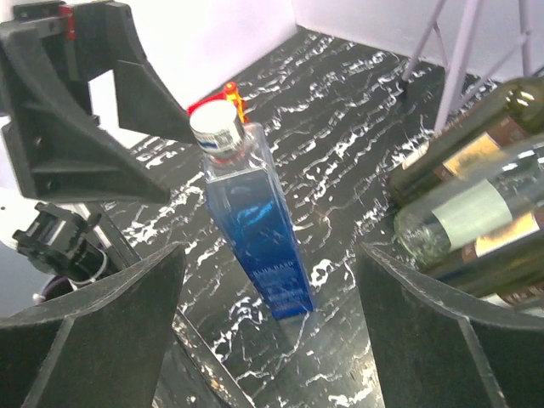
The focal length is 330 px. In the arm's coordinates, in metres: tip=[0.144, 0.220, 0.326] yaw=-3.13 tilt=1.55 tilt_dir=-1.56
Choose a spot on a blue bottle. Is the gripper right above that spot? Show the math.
Blue bottle: pixel (244, 195)
Where the gripper would land: (331, 390)
Gap right in the image: about -0.032 m
Gap up in the image: about 0.085 m
Image right, in the arm's axes = (cos(yaw), sin(yaw)) = (cos(-3.13), sin(-3.13)) = (-1.000, -0.012)
Image up, in the arm's axes = (-sin(yaw), cos(yaw)) = (0.012, -1.000)
Move = gap right * image right + gap up * image up = -0.032 * (-1.000, -0.012) + 0.085 * (0.012, -1.000) = (0.033, -0.085) m
Goal = tip + move = (0.144, 0.220) + (0.033, -0.085) = (0.177, 0.135) m
Distance to move = sqrt(0.033^2 + (-0.085)^2) = 0.091 m
Lined up (within 0.02 m)? 0.091 >= 0.02, so no
